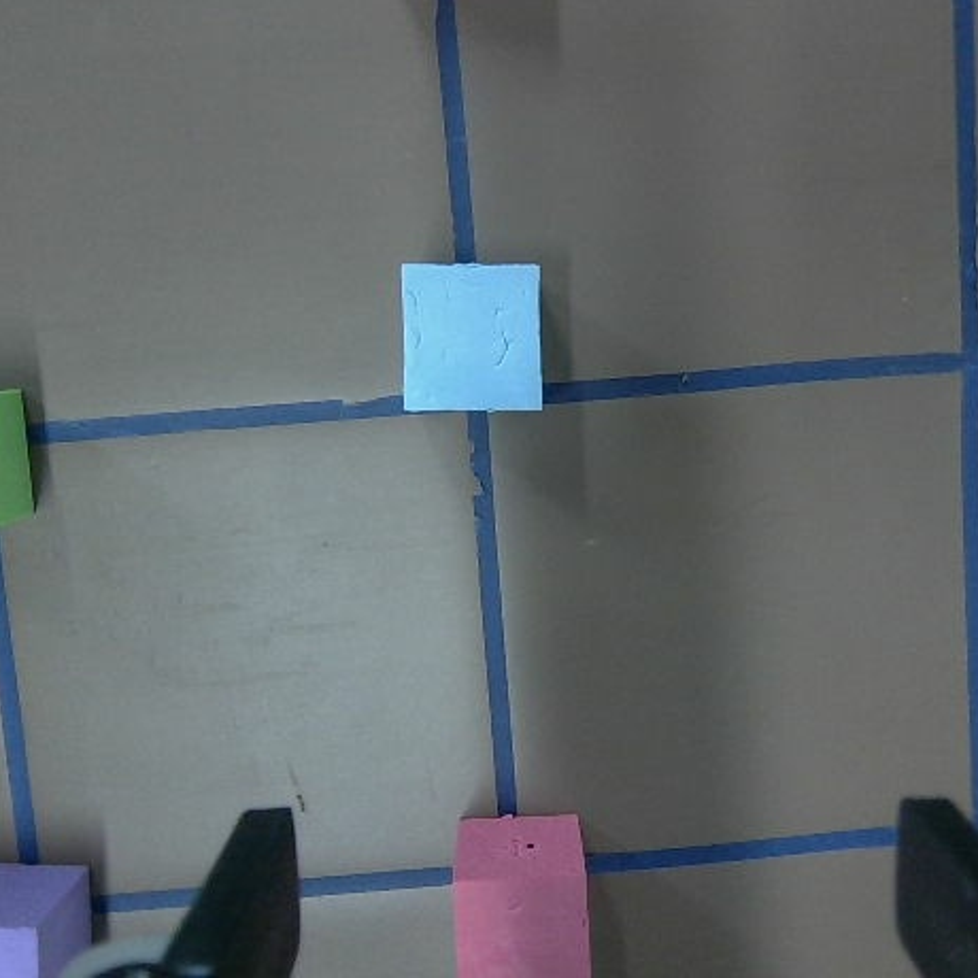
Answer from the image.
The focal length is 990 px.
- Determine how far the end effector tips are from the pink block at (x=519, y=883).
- Approximately 304 mm.
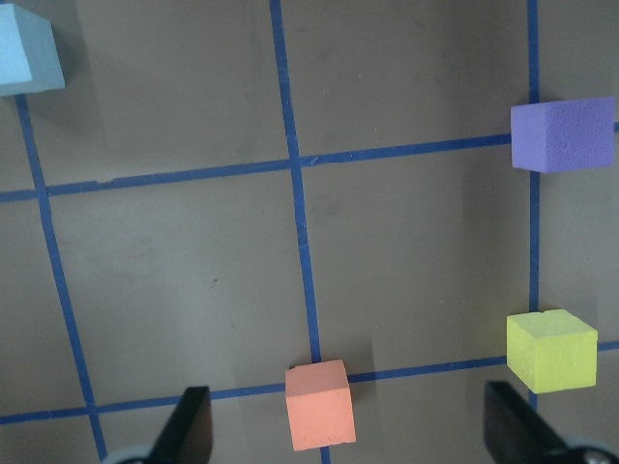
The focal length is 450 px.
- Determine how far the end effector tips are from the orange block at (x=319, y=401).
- Approximately 286 mm.
